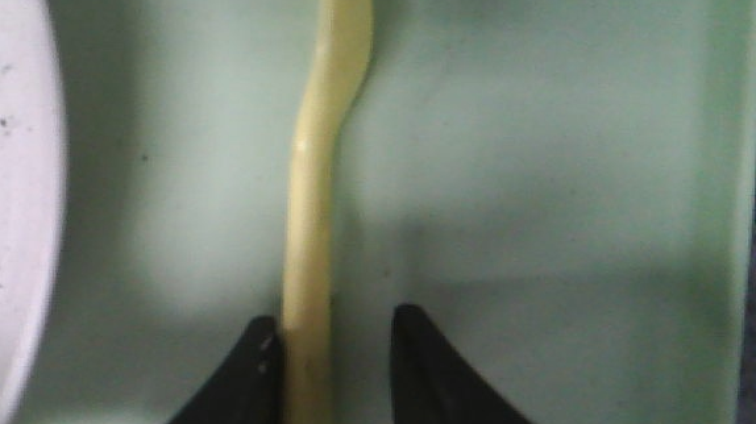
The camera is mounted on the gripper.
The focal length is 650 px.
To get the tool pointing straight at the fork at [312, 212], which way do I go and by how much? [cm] 0.6 centimetres left, then 2.6 centimetres up
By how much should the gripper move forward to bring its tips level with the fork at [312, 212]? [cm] 0.6 centimetres
